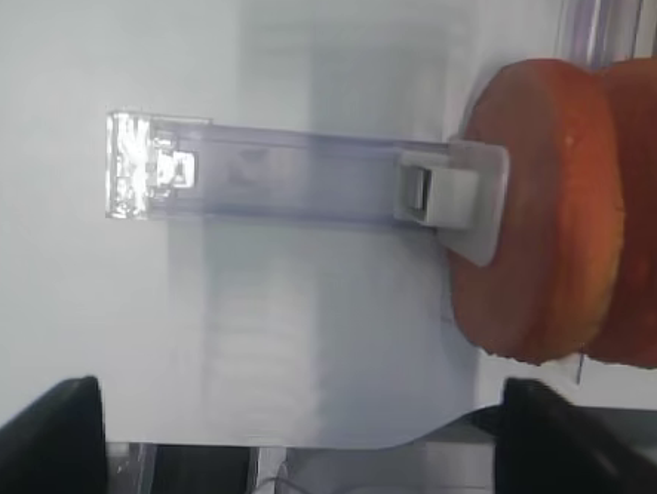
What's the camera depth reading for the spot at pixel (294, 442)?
11.8 inches or so.

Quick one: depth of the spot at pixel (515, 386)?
It's roughly 4.5 inches from the lens.

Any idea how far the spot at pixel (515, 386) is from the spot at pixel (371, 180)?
I'd say 6.8 inches.

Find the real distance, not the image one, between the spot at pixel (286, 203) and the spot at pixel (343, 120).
My estimate is 1.5 inches.

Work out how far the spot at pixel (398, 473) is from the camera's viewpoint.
The camera is 21.7 inches from the spot at pixel (398, 473).

